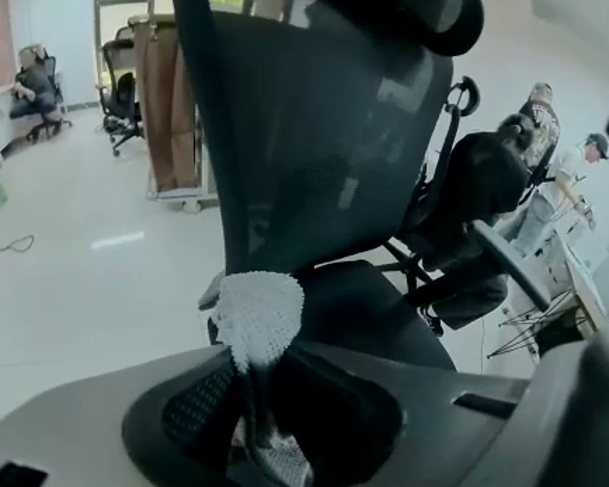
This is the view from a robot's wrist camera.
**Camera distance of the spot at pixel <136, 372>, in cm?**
Around 5.3 centimeters.

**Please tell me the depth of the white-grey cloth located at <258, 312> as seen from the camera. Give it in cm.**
About 9.8 centimeters from the camera.

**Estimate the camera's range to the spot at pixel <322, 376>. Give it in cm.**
7.3 centimeters from the camera.

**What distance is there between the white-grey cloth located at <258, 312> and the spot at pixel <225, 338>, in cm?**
Approximately 2.1 centimeters.

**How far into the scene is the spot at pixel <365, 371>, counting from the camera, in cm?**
I'd estimate 6.9 centimeters.

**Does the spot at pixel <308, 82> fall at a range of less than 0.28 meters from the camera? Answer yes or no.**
Yes.

